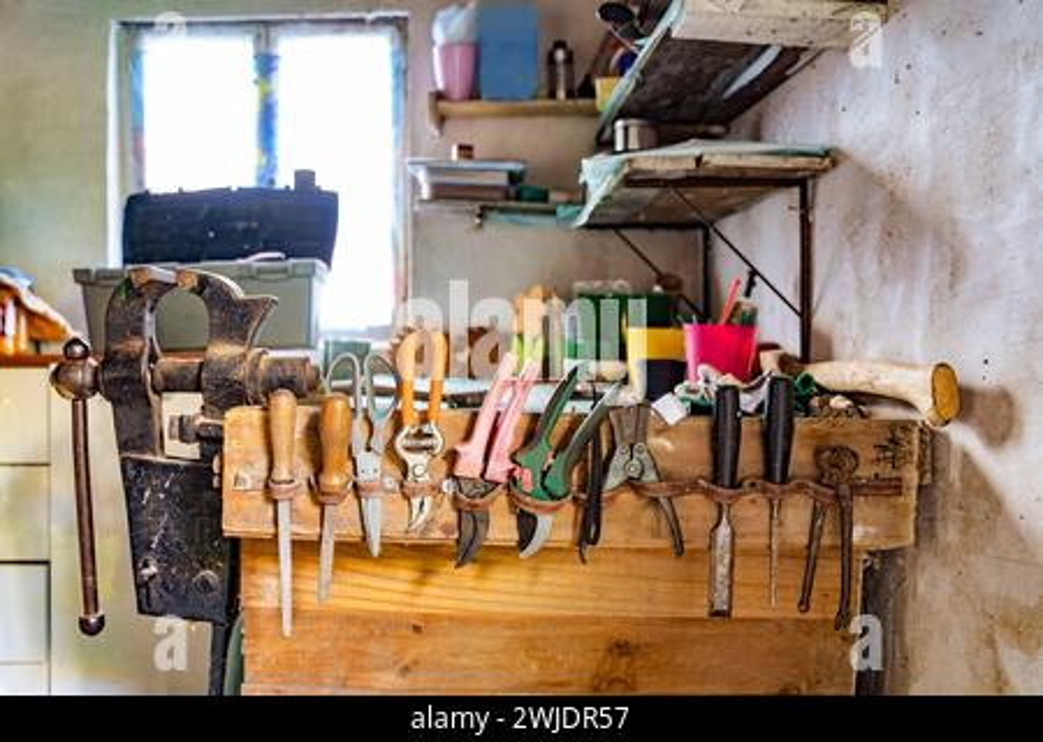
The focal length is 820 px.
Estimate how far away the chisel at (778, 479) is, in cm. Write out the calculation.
Edges: (775, 375), (775, 602)
Physical size across the line of sight: about 22.8 cm
Apparent size = 602 - 375 = 227 px
Distance from the camera = focal length * physical size / apparent size = 820 * 22.8 / 227 = 82.4 cm
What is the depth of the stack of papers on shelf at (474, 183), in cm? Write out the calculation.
Edges: (409, 174), (525, 175)
Physical size across the line of sight: about 30.0 cm
Apparent size = sqrt((525 - 409)^2 + (175 - 174)^2) = 116 px
Distance from the camera = focal length * physical size / apparent size = 820 * 30.0 / 116 = 212.1 cm
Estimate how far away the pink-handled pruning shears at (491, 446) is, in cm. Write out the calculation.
Edges: (517, 357), (455, 564)
Physical size across the line of sight: about 21.4 cm
Apparent size = sqrt((517 - 455)^2 + (564 - 357)^2) = 216 px
Distance from the camera = focal length * physical size / apparent size = 820 * 21.4 / 216 = 81.2 cm
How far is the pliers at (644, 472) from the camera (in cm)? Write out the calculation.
Edges: (637, 404), (677, 556)
Physical size across the line of sight: about 15.8 cm
Apparent size = sqrt((677 - 637)^2 + (556 - 404)^2) = 157 px
Distance from the camera = focal length * physical size / apparent size = 820 * 15.8 / 157 = 82.5 cm
